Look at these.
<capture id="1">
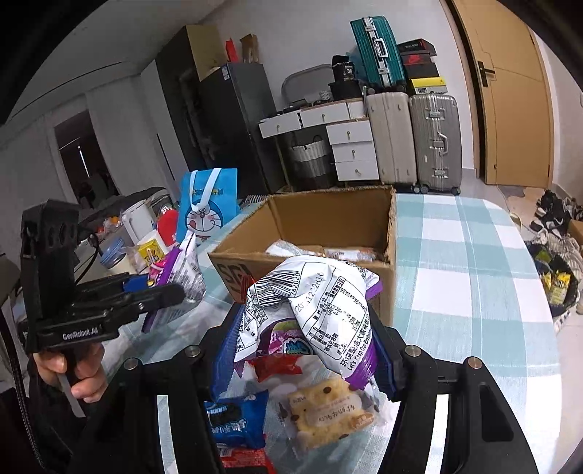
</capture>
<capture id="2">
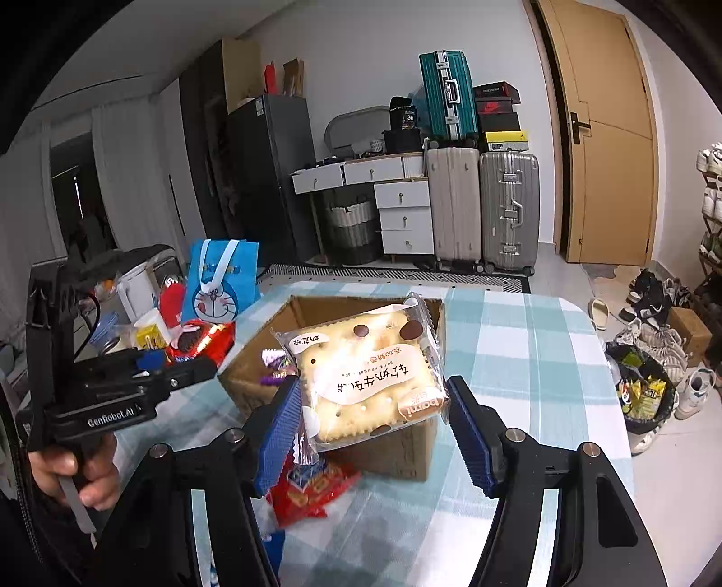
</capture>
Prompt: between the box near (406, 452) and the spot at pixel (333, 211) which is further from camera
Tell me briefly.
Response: That would be the spot at pixel (333, 211).

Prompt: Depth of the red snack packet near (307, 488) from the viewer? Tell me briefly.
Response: Its depth is about 197 millimeters.

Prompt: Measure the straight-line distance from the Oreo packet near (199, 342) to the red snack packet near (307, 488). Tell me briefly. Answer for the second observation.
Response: Just about 150 millimeters.

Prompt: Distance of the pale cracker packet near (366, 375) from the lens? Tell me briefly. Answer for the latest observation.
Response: The pale cracker packet near (366, 375) sits about 128 millimeters away.

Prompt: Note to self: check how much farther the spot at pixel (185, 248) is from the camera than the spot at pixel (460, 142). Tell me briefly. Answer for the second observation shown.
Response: The spot at pixel (185, 248) is 1535 millimeters farther back.

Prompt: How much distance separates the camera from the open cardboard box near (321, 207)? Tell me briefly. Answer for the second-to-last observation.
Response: That's 362 millimeters.

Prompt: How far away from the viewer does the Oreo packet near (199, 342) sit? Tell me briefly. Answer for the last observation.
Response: Close to 188 millimeters.

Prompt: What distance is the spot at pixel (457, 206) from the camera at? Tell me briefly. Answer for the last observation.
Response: It's about 1692 millimeters away.

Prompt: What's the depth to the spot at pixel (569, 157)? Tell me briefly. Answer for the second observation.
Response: 1446 millimeters from the camera.

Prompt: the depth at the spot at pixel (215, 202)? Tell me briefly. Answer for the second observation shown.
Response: Roughly 2563 millimeters from the viewpoint.

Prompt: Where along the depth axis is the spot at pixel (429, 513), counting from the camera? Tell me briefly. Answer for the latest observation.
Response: Approximately 211 millimeters.

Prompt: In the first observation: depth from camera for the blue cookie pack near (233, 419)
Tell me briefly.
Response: Maybe 160 millimeters.

